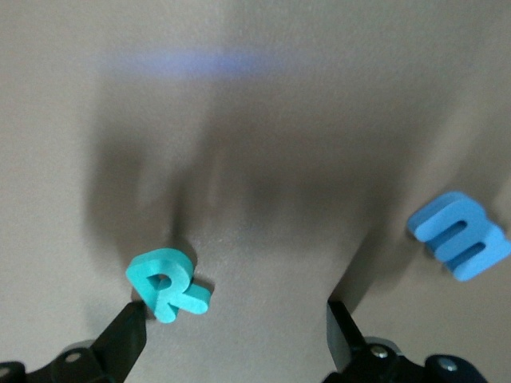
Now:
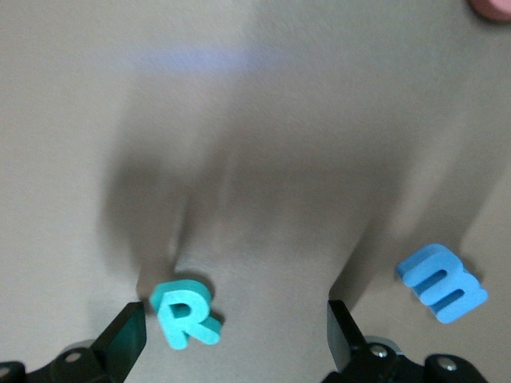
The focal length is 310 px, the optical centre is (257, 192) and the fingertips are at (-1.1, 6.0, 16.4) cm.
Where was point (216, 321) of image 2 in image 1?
[203, 288]
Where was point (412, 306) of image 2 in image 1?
[426, 263]
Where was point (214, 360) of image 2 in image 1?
[210, 327]
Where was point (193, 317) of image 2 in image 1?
[176, 287]
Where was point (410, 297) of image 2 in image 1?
[424, 253]
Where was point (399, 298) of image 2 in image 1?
[412, 255]
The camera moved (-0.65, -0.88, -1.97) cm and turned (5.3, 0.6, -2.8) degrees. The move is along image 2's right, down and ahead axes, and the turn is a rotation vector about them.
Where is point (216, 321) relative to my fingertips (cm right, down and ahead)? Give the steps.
Match in image 1: (203, 288)
Lens distortion: small
Corrected for the turn = (203, 288) rotated by (-5.3, -0.6, 2.8) degrees = (192, 318)
Disparity in x = 192 - 216 = -24 px
Pixels from centre = 192 - 257 = -65 px
Depth = (focal length · move right - pixels from centre · move ahead) / disparity = (310 · (-0.65) - (-65) · (-1.97)) / (-24) = (-201.5 - 128.05) / (-24) = -329.55 / (-24) = 13.7 cm
Right of the camera = (x - centre x) · depth / focal length = (216 - 257) · 13.7 / 310 = -1.8 cm
Down from the camera = (y - centre y) · depth / focal length = (321 - 192) · 13.7 / 310 = 5.7 cm
From the fingertips = (right, down, depth) - fingertips = (-1.8, 5.7, 13.7) - (-1.1, 6.0, 16.4) = (-0.7, -0.3, -2.7) cm
Between the fingers? maybe
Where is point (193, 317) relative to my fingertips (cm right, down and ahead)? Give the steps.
Match in image 1: (176, 287)
Lens distortion: small
Corrected for the turn = (176, 287) rotated by (-5.3, -0.6, 2.8) degrees = (164, 315)
Disparity in x = 164 - 193 = -29 px
Pixels from centre = 164 - 257 = -93 px
Depth = (focal length · move right - pixels from centre · move ahead) / disparity = (310 · (-0.65) - (-93) · (-1.97)) / (-29) = (-201.5 - 183.21) / (-29) = -384.71 / (-29) = 13.3 cm
Right of the camera = (x - centre x) · depth / focal length = (193 - 257) · 13.3 / 310 = -2.7 cm
Down from the camera = (y - centre y) · depth / focal length = (317 - 192) · 13.3 / 310 = 5.4 cm
From the fingertips = (right, down, depth) - fingertips = (-2.7, 5.4, 13.3) - (-1.1, 6.0, 16.4) = (-1.6, -0.6, -3.1) cm
Between the fingers? maybe
